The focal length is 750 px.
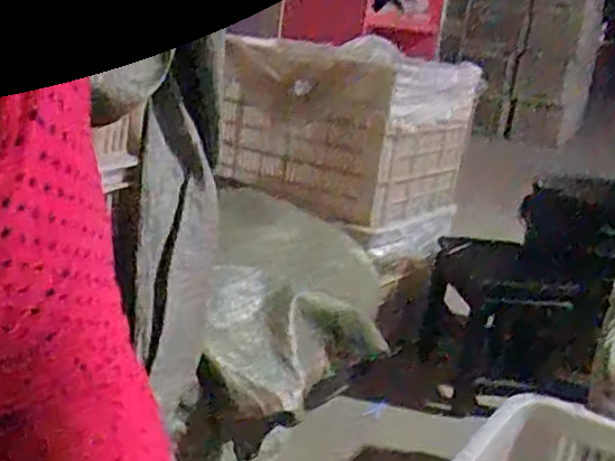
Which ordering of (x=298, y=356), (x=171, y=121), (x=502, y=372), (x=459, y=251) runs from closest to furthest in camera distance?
(x=171, y=121) → (x=298, y=356) → (x=502, y=372) → (x=459, y=251)

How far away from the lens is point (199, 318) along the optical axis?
2.725 feet

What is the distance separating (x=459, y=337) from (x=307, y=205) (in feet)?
1.270

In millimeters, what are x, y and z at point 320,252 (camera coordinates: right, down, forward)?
(24, 39, 1352)

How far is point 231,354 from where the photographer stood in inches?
37.53

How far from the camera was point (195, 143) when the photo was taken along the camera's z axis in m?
0.833

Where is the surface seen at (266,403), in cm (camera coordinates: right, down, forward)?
(-5.3, 22.1, 96.1)

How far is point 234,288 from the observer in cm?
105.5

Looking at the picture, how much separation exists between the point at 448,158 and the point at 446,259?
0.212 m

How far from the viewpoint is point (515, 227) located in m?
1.550

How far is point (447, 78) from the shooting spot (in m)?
1.474

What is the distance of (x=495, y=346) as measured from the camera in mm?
1375

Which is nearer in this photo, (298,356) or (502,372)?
(298,356)

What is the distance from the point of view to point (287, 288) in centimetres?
108.5

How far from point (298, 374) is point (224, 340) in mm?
113

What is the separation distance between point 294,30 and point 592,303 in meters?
1.892

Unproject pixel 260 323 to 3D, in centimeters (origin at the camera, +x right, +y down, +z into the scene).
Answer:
(-6.4, 12.7, 101.9)

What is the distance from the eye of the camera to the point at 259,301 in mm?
1041

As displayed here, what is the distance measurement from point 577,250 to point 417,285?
1.243 feet

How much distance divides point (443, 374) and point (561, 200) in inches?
16.98

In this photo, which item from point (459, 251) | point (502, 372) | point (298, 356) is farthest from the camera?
point (459, 251)

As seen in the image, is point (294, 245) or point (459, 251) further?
point (459, 251)

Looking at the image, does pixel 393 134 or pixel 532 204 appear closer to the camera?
pixel 393 134
